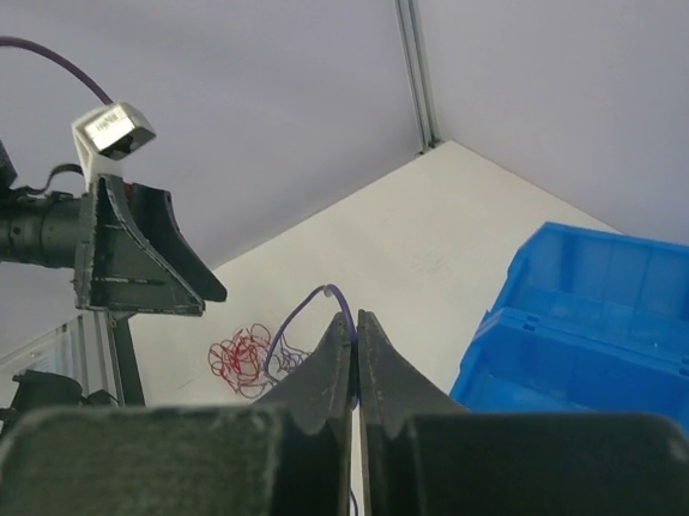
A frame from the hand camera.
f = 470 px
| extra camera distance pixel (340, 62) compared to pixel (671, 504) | 806 millimetres. |
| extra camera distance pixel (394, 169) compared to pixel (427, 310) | 366 millimetres. |
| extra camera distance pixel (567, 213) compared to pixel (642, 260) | 197 millimetres. |
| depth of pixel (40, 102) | 660 millimetres. |
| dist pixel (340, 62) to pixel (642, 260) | 586 millimetres. |
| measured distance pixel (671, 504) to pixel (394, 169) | 1013 millimetres. |
